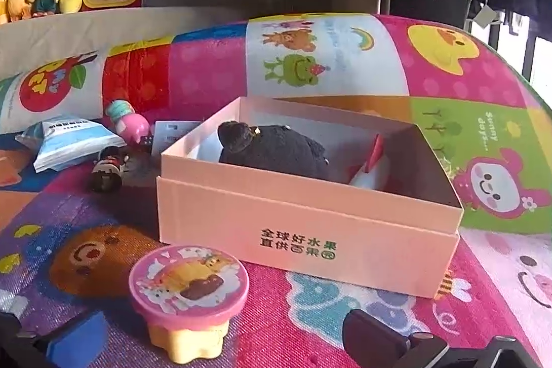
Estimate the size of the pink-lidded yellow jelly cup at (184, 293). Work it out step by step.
True size ≈ 5.6 cm
Endpoints: (158, 346), (207, 247)
Size in the image = √((207 - 158)² + (346 - 247)²) = 110 px
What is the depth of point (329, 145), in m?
0.39
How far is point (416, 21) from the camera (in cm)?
47.0
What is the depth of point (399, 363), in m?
0.08
